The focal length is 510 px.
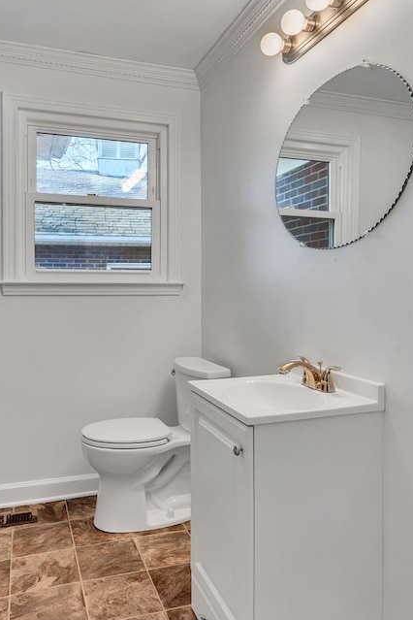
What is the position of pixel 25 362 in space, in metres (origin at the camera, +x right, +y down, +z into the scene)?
(-0.97, 0.28, 2.70)

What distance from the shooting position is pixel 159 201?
2.97m

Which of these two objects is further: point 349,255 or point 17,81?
point 17,81

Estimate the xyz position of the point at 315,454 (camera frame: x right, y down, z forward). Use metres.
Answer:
(0.30, 0.40, 1.44)

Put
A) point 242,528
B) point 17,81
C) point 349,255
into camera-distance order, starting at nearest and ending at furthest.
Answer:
point 242,528 → point 349,255 → point 17,81

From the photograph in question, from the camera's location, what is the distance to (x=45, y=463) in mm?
2757

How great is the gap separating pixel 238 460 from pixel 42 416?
5.41ft

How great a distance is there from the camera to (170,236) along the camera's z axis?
295cm

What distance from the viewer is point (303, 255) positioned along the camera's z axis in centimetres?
194

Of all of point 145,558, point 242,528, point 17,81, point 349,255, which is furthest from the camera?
point 17,81

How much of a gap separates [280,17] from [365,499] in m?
1.87

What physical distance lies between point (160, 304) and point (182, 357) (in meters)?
0.34

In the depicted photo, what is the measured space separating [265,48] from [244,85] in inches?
18.0

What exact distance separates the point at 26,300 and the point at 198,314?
0.99 meters

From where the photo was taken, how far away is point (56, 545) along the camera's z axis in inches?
90.0

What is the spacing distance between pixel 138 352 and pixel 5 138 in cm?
136

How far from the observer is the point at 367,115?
61.6 inches

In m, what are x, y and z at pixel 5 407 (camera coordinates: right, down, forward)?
(-1.07, 0.51, 2.67)

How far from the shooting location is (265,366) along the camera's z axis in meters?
2.27

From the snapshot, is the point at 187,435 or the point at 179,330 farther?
the point at 179,330

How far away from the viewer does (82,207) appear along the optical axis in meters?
2.83

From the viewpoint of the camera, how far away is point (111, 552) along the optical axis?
88.0 inches

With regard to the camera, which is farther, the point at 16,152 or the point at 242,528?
the point at 16,152
